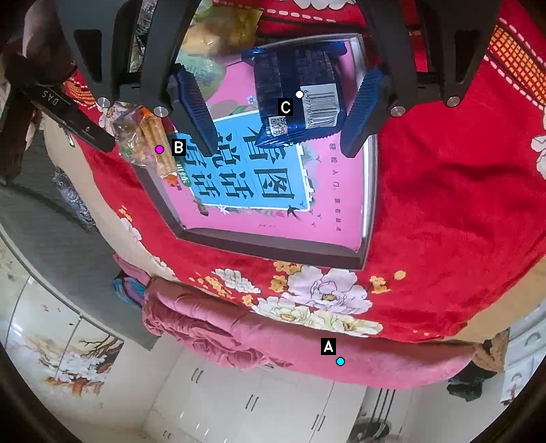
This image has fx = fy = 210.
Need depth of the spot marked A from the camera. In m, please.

About 0.441m.

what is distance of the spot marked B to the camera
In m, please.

About 0.212m.

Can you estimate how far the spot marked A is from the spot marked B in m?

About 0.616m.

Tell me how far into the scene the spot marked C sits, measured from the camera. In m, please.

About 0.112m.

